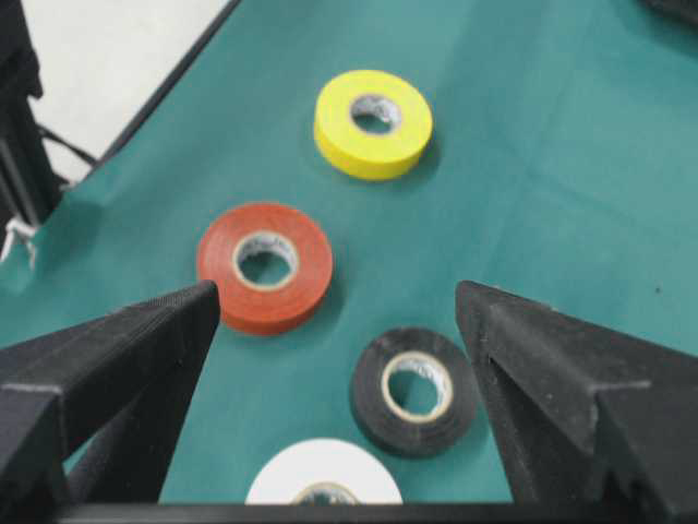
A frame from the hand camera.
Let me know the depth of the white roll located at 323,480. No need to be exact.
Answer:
331 mm
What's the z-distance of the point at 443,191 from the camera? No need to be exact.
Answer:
435 mm
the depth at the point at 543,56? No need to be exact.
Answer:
502 mm
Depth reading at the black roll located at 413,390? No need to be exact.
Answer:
376 mm
